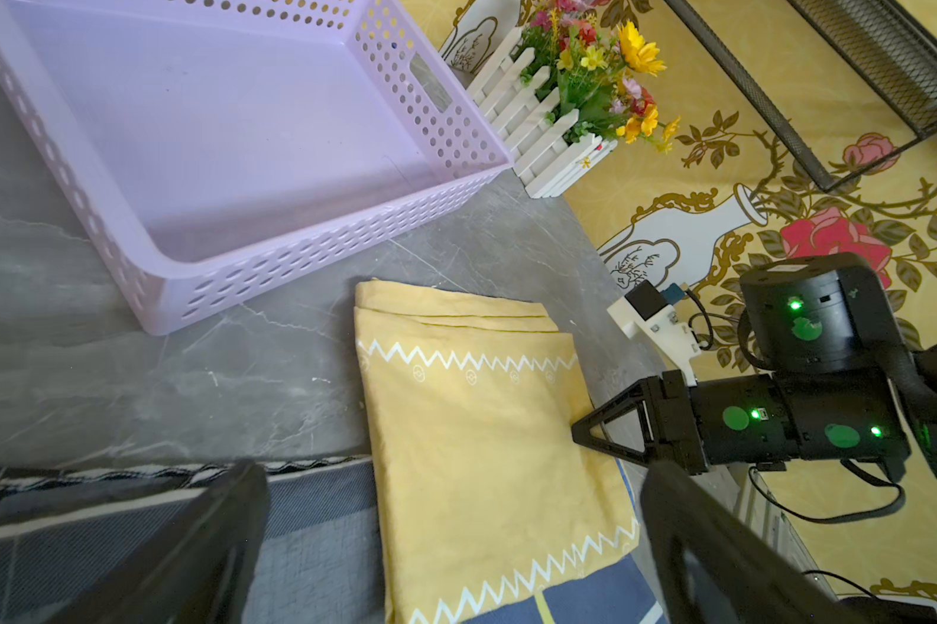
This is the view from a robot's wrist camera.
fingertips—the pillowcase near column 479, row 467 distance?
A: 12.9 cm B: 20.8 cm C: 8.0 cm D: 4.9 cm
B

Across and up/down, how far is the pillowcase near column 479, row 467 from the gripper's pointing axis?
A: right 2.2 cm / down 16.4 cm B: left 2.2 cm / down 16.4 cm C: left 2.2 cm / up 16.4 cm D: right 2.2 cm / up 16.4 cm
A

